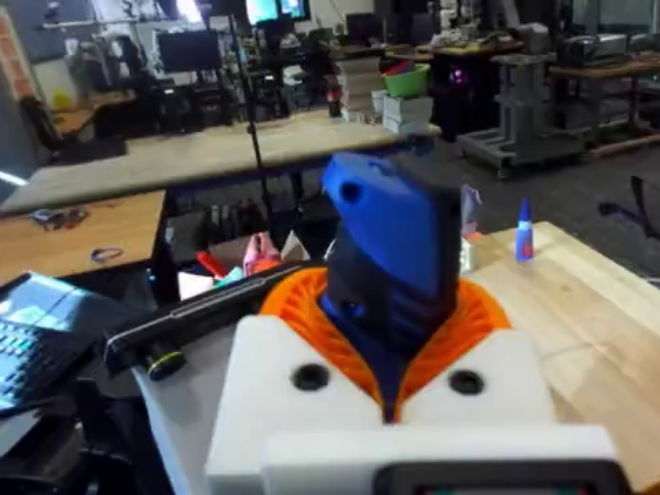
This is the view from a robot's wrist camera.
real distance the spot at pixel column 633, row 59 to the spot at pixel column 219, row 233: 3.31m
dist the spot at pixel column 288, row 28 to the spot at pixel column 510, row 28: 2.04m
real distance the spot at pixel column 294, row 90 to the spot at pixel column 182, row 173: 2.48m
